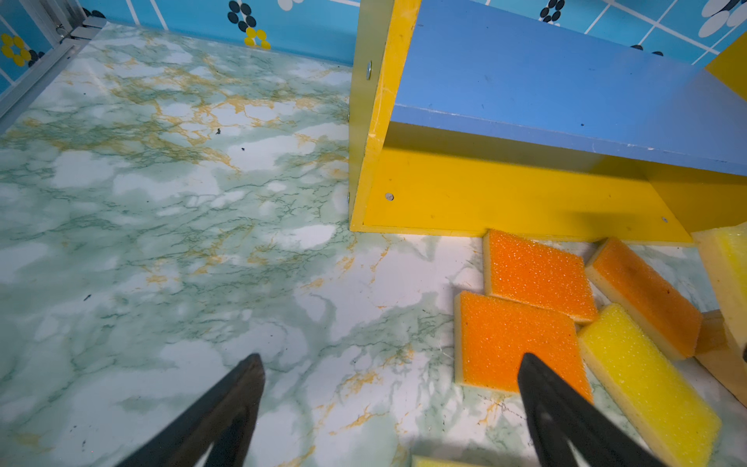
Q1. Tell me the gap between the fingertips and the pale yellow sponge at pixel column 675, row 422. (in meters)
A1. 0.31

